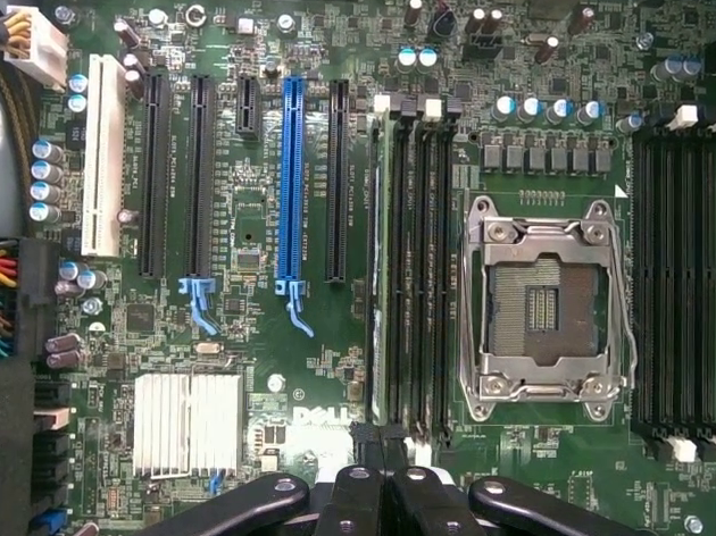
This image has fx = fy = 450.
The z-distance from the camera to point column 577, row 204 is 0.21m.
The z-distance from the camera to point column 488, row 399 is 0.20m.
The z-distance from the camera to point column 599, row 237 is 0.21m.
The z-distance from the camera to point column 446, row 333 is 0.20m.
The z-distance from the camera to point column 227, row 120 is 0.21m.
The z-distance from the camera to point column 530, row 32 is 0.21m.
